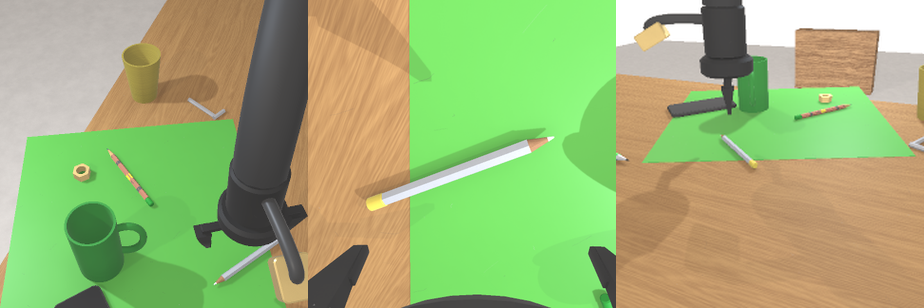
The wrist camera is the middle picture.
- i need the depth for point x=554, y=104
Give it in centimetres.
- 17.2 cm
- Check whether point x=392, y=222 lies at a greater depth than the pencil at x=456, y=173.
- yes
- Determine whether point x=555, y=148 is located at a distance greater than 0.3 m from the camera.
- no
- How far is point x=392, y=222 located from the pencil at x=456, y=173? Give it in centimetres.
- 7.3 cm
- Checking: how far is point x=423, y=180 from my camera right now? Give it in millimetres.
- 195 mm
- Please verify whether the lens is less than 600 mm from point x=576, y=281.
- yes
